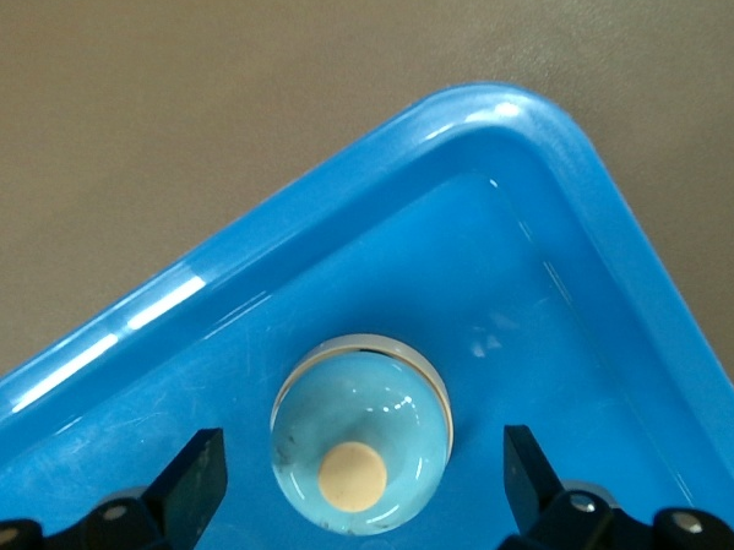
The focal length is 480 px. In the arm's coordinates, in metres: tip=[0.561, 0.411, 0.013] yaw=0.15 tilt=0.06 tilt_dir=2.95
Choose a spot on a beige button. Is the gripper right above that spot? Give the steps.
Beige button: at (352, 472)
Where the gripper would land: (363, 435)
Gap right in the picture ~ 0.000 m
Gap up in the picture ~ 0.002 m
Picture right, in the arm's axes = (cos(yaw), sin(yaw)) = (cos(0.15), sin(0.15)) = (0.989, 0.149)
Picture up, in the arm's axes = (-sin(yaw), cos(yaw)) = (-0.149, 0.989)
Move = gap right * picture right + gap up * picture up = 0.000 * (0.989, 0.149) + 0.002 * (-0.149, 0.989) = (0.000, 0.002) m
Goal = tip + move = (0.561, 0.411) + (0.000, 0.002) = (0.561, 0.413) m
Length of the move = sqrt(0.000**2 + 0.002**2) = 0.002 m
Lined up (within 0.02 m)? 0.002 < 0.02, so yes
